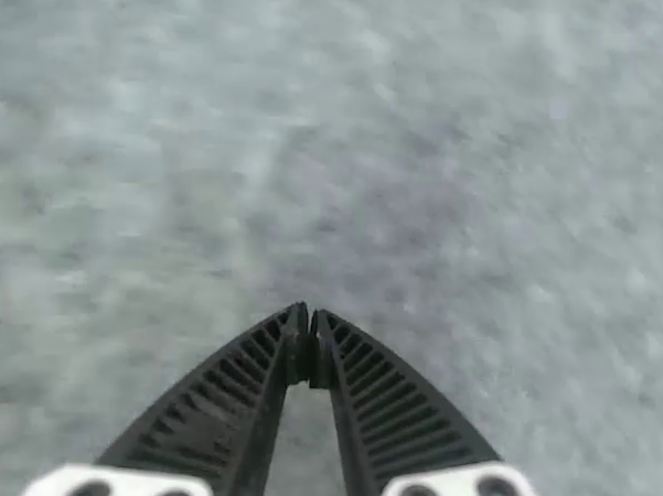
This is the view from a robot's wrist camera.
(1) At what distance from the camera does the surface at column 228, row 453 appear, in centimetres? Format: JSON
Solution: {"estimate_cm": 8.3}
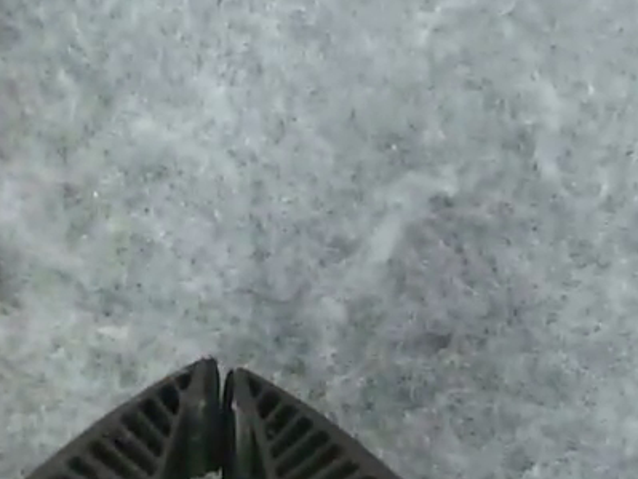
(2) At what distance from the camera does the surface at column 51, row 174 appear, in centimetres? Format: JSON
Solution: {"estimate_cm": 14.7}
